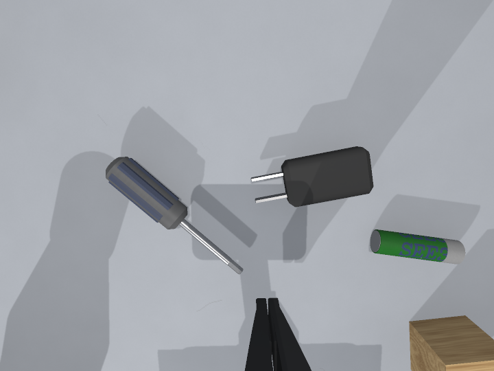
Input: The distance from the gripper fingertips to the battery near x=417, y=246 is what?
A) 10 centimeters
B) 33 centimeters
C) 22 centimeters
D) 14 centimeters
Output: A
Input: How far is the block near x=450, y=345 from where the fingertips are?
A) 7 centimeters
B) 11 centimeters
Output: B
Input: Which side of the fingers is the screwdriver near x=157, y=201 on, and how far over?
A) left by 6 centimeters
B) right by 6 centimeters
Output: A
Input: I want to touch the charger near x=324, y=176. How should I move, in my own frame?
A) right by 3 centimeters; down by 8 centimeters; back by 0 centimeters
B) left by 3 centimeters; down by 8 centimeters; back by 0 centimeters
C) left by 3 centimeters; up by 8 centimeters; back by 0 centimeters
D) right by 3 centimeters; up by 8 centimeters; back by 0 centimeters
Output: D
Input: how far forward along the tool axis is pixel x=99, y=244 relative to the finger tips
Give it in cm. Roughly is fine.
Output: 2 centimeters.
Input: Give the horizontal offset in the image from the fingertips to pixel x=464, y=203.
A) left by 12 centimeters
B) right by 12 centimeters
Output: B
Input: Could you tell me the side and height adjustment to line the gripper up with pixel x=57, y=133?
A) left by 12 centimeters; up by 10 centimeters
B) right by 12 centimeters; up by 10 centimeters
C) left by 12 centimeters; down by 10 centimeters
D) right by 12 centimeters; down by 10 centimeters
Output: A
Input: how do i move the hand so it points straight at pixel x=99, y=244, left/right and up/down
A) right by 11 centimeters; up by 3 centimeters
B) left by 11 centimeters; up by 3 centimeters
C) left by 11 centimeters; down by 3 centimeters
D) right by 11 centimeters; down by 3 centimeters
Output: B
